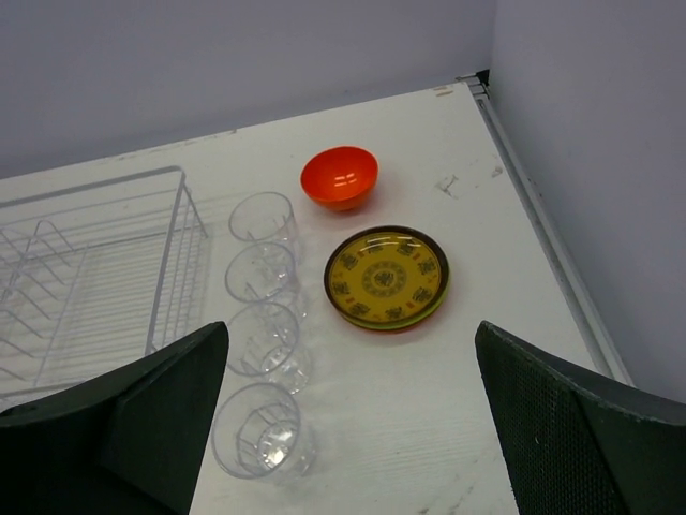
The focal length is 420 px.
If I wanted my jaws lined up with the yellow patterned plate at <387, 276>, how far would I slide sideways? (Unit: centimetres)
4.5 cm right
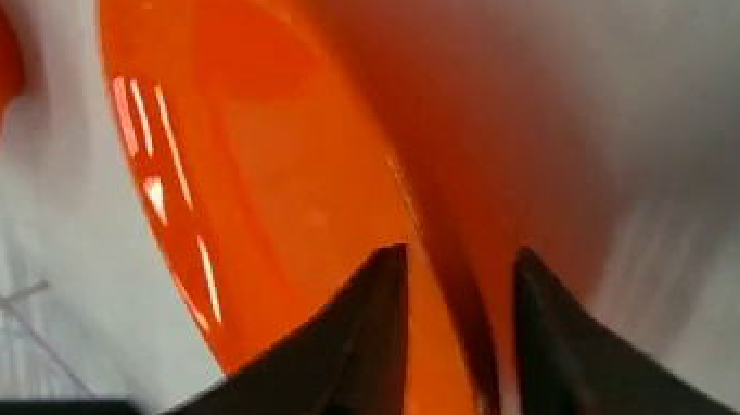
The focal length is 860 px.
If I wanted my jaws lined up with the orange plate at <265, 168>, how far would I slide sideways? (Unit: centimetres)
4.7 cm left
